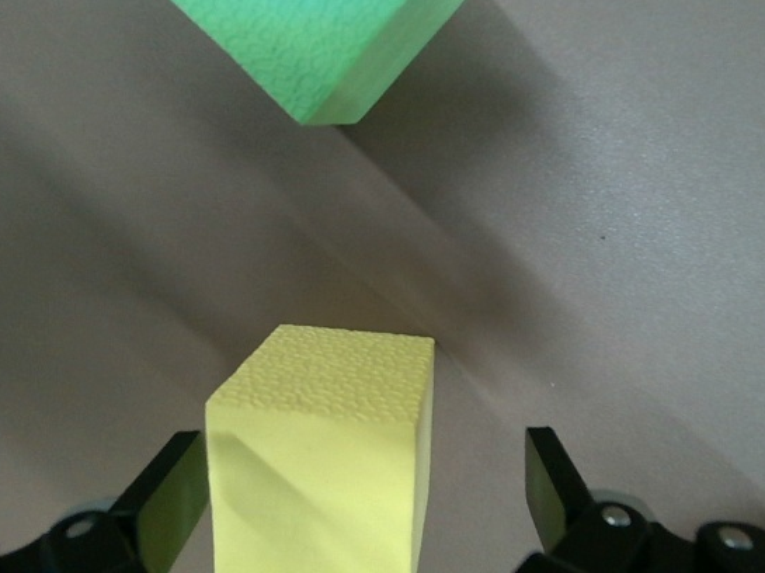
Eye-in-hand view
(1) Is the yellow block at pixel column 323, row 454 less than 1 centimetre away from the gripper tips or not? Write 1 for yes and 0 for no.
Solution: 0
